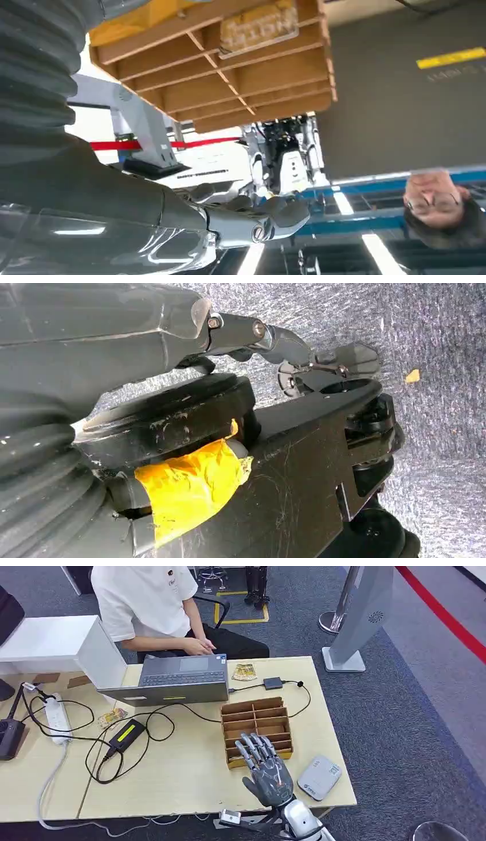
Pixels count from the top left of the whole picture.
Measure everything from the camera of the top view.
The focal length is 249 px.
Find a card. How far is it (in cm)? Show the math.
Position in the image: (259, 27)
Edge pixels: (219, 39), (298, 14)
Size in the image = √((298 - 219)² + (39 - 14)²) = 83 px
True size ≈ 5.5 cm
Distance = focal length × true size / size in the image = 249 × 5.5 / 83 = 16.5 cm
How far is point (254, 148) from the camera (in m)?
2.160
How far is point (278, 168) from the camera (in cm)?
212.3
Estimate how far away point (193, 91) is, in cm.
30.6
